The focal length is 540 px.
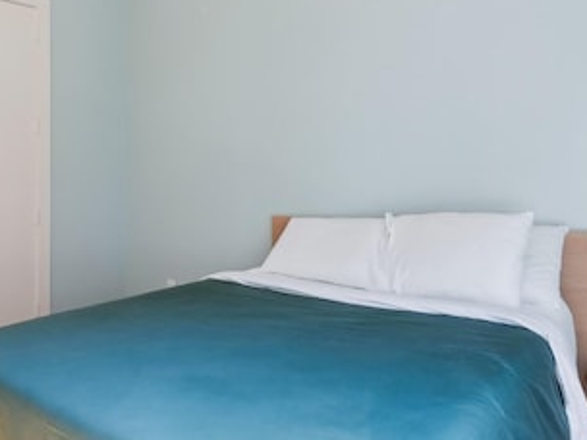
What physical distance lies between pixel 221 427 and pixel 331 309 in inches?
39.0

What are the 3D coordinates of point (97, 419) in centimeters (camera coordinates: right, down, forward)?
(-40, 40, 111)

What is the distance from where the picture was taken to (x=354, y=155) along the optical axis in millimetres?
2794

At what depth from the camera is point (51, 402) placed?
1186 millimetres

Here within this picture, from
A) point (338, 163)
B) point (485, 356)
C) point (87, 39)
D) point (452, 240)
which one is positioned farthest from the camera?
point (87, 39)

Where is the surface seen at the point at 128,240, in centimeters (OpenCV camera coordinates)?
(-120, 14, 384)

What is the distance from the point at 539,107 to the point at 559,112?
0.08 meters

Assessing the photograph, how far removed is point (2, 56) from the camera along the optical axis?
9.94ft

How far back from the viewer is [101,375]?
1.32 m

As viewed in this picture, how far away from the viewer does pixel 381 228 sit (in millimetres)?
2469

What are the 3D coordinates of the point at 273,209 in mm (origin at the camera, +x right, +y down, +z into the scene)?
(-128, -71, 3114)

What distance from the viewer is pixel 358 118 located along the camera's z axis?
277 centimetres

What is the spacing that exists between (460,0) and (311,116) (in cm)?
92

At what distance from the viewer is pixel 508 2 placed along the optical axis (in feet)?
7.61

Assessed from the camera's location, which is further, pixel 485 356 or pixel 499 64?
pixel 499 64

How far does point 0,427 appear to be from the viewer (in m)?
1.23

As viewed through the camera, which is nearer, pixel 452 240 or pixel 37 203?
pixel 452 240

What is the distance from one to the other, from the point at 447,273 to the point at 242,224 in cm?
143

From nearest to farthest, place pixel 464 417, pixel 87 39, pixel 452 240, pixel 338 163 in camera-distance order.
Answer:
1. pixel 464 417
2. pixel 452 240
3. pixel 338 163
4. pixel 87 39

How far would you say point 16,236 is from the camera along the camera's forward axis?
127 inches

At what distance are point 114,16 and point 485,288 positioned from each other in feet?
10.0

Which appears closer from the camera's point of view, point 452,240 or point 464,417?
point 464,417

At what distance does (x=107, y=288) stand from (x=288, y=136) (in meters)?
1.78
